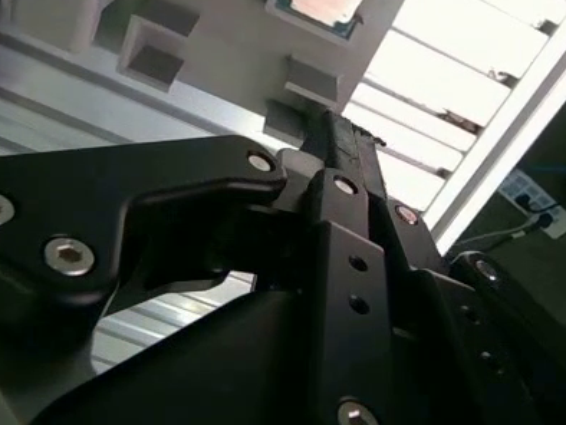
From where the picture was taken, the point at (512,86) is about 36.5 cm away.
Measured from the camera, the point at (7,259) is 6.8 cm away.
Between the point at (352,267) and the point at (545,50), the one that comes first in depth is the point at (352,267).
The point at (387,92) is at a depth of 37.2 cm.
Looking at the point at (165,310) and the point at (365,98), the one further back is the point at (165,310).
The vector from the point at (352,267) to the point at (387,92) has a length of 30.0 cm.
